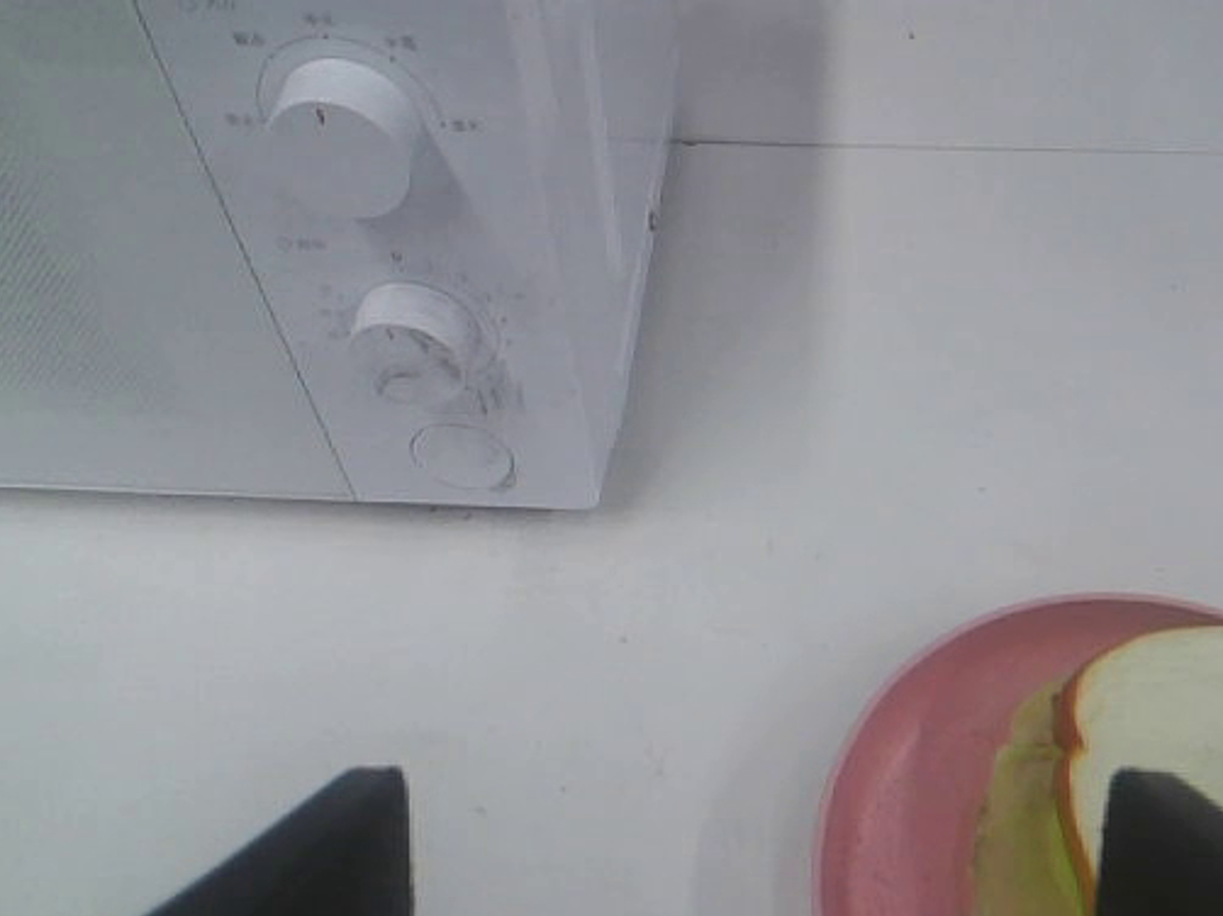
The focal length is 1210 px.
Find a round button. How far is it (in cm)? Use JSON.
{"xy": [347, 127], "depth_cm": 30.5}
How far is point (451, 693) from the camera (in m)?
0.431
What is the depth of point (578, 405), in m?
0.409
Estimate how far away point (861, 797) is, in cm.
39.0
